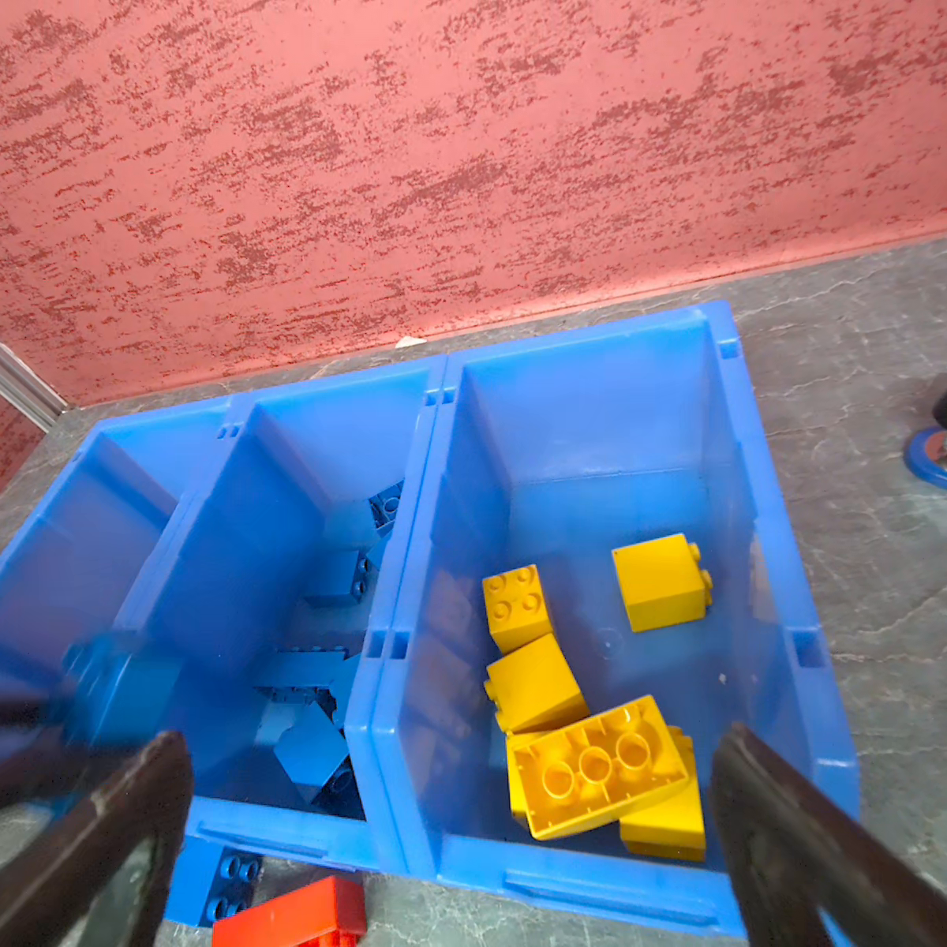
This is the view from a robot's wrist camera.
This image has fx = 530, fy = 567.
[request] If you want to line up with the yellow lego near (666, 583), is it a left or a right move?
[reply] right
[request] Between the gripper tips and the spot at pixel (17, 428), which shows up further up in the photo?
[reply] the spot at pixel (17, 428)
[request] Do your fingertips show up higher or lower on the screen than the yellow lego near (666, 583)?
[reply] lower
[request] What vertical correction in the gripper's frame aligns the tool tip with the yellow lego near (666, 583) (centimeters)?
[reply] down by 8.5 cm
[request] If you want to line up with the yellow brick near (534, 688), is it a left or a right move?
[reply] right
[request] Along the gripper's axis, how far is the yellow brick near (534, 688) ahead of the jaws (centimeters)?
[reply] approximately 12.7 cm
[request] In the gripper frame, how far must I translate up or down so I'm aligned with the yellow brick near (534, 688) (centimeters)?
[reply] down by 12.2 cm
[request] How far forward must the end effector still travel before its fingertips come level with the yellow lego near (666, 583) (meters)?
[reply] approximately 0.158 m
